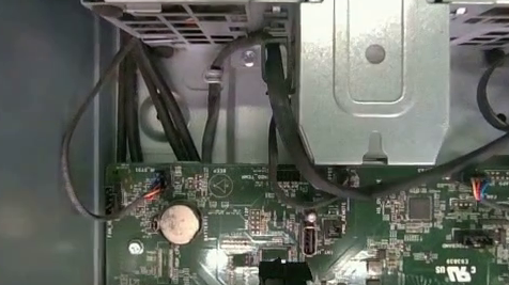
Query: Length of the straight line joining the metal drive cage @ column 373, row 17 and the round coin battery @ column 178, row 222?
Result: around 141mm
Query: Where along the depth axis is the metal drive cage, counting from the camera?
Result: around 138mm
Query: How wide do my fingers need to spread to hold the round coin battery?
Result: around 21mm
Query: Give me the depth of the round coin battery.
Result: around 217mm
